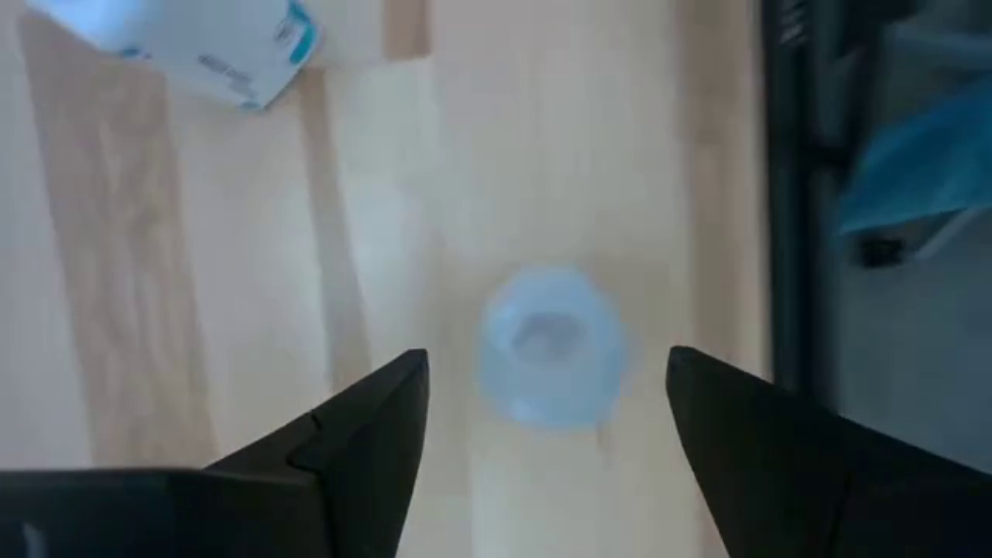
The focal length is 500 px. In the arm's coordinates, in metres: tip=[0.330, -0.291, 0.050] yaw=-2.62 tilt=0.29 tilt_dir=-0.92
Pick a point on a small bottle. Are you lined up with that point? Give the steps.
Small bottle: pixel (555, 349)
Where the gripper would land: (539, 333)
Offset right in the image ≈ 0.005 m
Offset up in the image ≈ -0.005 m
Image right, in the arm's axes = (cos(yaw), sin(yaw)) = (cos(-2.62), sin(-2.62)) = (-0.867, -0.498)
Image up, in the arm's axes = (-sin(yaw), cos(yaw)) = (0.498, -0.867)
Move = offset right · image right + offset up · image up = 0.005 · (-0.867, -0.498) + (-0.005) · (0.498, -0.867) = (-0.007, 0.002) m
Goal = tip + move = (0.330, -0.291) + (-0.007, 0.002) = (0.323, -0.289) m
Distance to move = √((-0.007)² + 0.002²) = 0.007 m
Lined up (within 0.02 m)? 0.007 < 0.02, so yes
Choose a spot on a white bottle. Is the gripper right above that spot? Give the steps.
White bottle: pixel (233, 45)
Where the gripper would land: (539, 333)
Offset right in the image ≈ -0.077 m
Offset up in the image ≈ 0.078 m
Image right, in the arm's axes = (cos(yaw), sin(yaw)) = (cos(-2.62), sin(-2.62)) = (-0.867, -0.498)
Image up, in the arm's axes = (-sin(yaw), cos(yaw)) = (0.498, -0.867)
Move = offset right · image right + offset up · image up = -0.077 · (-0.867, -0.498) + 0.078 · (0.498, -0.867) = (0.106, -0.029) m
Goal = tip + move = (0.330, -0.291) + (0.106, -0.029) = (0.436, -0.320) m
Distance to move = √(0.106² + (-0.029)²) = 0.110 m
Lined up (within 0.02 m)? 0.110 ≥ 0.02, so no
